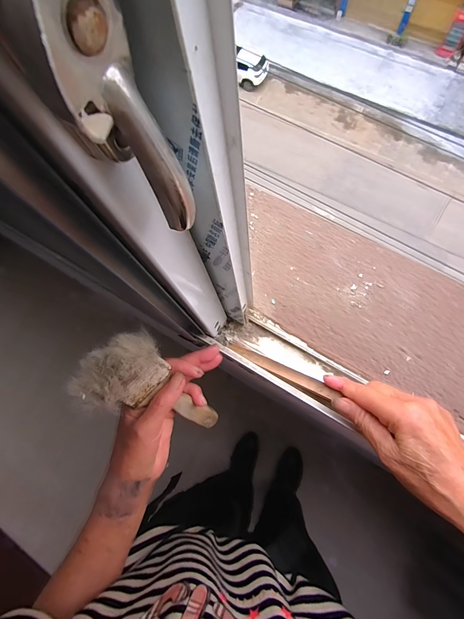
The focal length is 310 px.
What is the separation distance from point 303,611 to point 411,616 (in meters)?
1.196

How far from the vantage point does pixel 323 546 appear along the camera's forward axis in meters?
1.320

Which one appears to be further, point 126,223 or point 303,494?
point 303,494

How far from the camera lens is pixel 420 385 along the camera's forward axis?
0.317 meters

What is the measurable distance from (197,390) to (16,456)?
1666 mm

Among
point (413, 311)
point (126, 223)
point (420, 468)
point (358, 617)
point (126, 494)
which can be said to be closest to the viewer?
point (126, 223)

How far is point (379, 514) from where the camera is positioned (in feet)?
4.062

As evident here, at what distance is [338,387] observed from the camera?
0.287m

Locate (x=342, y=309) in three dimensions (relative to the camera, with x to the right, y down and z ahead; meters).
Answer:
(0.122, 0.000, 0.343)

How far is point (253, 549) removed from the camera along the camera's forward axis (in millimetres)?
330

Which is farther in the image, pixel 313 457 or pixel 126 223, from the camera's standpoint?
pixel 313 457

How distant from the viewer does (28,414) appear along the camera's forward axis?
1.589 m

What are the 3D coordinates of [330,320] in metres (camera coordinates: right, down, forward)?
(0.108, 0.012, 0.340)

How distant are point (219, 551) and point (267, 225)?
1.236 ft

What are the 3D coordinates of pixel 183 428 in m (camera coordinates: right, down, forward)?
(-0.177, 0.431, 1.130)

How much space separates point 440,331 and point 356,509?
51.09 inches

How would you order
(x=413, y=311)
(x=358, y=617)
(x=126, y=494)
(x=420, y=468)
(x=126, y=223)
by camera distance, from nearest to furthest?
(x=126, y=223), (x=420, y=468), (x=126, y=494), (x=413, y=311), (x=358, y=617)

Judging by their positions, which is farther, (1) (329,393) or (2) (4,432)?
(2) (4,432)

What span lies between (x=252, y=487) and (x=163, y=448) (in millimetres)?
981

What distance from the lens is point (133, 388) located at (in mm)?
258

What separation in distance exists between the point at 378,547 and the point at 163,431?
1.346m

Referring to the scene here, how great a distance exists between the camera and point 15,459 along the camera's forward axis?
149.3 cm

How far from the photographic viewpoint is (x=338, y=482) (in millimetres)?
1366
